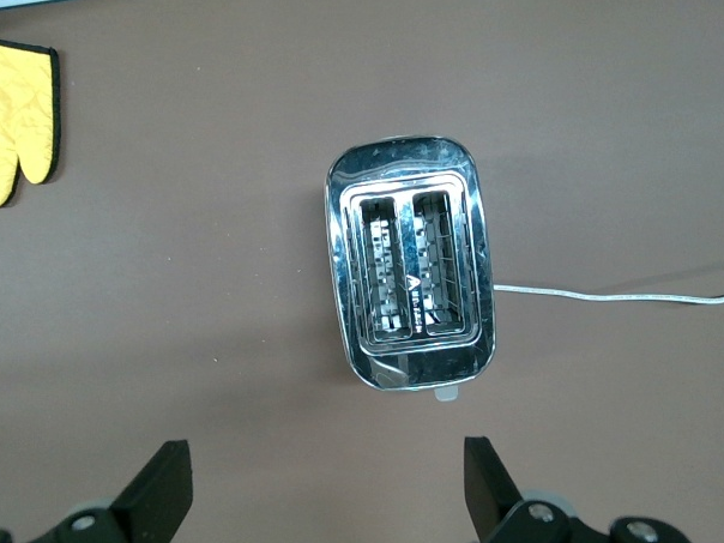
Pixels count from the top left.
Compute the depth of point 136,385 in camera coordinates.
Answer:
Roughly 653 millimeters.
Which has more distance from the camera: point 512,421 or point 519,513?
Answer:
It's point 512,421.
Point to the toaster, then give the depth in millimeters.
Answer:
412,279, 456 millimeters
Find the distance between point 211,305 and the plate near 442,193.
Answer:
This photo doesn't show any plate.
